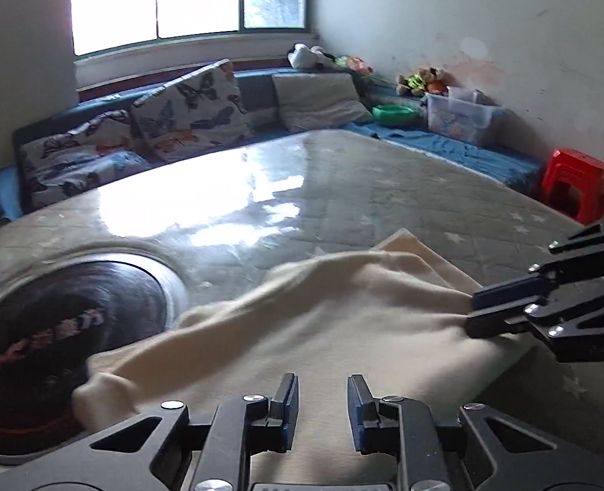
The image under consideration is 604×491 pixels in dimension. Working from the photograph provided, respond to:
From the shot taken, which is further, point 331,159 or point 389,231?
point 331,159

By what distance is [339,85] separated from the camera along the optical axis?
2.318m

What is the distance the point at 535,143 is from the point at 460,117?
0.468 metres

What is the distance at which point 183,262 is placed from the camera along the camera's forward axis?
33.0 cm

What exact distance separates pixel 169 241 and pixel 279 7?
3212mm

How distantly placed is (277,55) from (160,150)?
58.40 inches

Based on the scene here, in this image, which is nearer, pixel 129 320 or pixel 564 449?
pixel 564 449

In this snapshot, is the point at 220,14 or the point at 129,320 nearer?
the point at 129,320

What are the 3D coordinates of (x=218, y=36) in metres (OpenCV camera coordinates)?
(-0.667, -1.669, 2.558)

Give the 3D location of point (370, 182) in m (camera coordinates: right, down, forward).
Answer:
(0.091, -0.086, 0.495)

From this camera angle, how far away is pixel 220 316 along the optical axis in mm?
221

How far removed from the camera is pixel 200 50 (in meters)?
2.498

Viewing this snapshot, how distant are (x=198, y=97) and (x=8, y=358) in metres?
1.892

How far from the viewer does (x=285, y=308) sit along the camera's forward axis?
0.755 feet

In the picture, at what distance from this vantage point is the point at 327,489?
0.056 metres

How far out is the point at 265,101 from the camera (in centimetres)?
217.8

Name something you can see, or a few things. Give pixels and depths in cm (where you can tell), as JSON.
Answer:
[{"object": "clear storage box", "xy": [462, 116]}, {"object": "green bowl", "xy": [393, 113], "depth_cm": 210.6}, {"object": "round table", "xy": [270, 201], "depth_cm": 44.3}, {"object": "blue bench", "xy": [470, 151], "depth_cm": 174.2}, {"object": "dark inset hotplate", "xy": [55, 335], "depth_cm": 25.0}, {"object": "red plastic stool", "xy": [576, 181], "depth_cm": 135.7}]

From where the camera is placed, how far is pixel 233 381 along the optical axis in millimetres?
181
